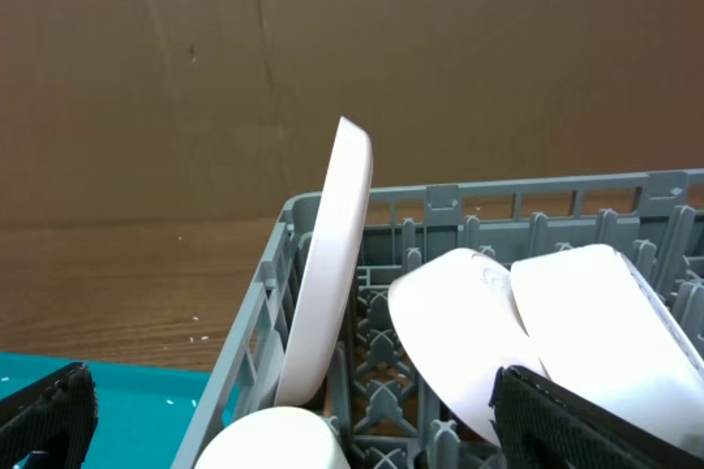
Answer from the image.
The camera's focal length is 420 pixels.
Is the separation between the grey dish rack at (398, 430) and the tool tip below 10 cm?
A: Yes B: No
B
